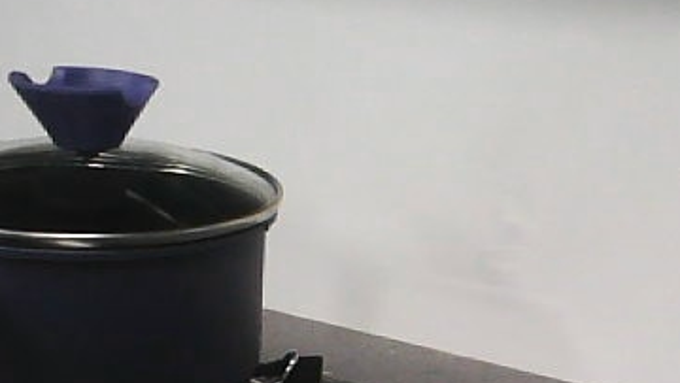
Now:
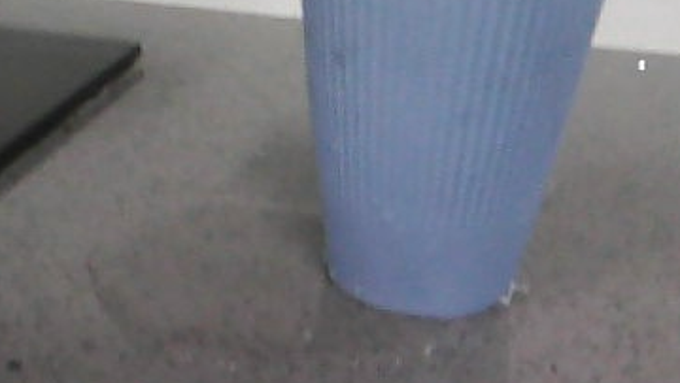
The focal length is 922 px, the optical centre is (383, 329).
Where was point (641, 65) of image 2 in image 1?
out of view
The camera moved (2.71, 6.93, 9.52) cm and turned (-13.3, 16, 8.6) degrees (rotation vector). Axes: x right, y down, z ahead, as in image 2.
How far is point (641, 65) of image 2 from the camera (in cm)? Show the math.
Same point in image 1: out of view, so can't triangulate
Depth ≈ 48.9 cm
